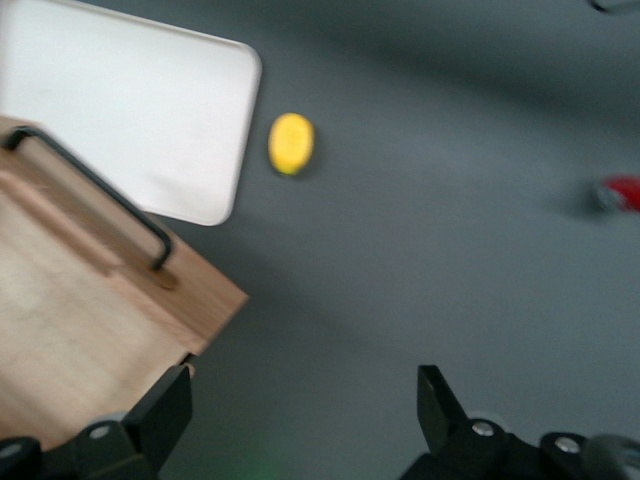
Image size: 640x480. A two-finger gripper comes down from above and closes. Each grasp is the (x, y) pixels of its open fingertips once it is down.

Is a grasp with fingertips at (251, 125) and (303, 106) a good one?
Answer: No

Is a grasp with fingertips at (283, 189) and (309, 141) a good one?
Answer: No

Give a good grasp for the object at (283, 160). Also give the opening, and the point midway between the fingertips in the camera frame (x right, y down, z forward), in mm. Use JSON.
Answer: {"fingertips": [[268, 145], [318, 146]], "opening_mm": 73, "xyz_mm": [-46, -139, 566]}

